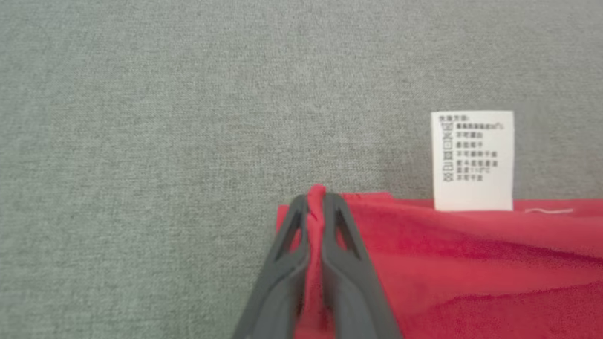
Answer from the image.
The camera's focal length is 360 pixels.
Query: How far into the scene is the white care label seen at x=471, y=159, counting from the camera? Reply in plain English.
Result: The distance from the camera to the white care label seen at x=471, y=159 is 12.3 centimetres.
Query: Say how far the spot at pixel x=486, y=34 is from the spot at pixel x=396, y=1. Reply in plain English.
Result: The distance separating the spot at pixel x=486, y=34 and the spot at pixel x=396, y=1 is roughly 5.8 centimetres.
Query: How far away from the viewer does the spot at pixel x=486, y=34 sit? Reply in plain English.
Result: The spot at pixel x=486, y=34 sits 21.6 centimetres from the camera.
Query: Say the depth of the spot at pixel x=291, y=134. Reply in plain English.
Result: From the viewpoint of this photo, the spot at pixel x=291, y=134 is 16.3 centimetres away.
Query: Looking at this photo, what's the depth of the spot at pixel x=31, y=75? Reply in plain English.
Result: The distance from the camera to the spot at pixel x=31, y=75 comes out to 17.6 centimetres.
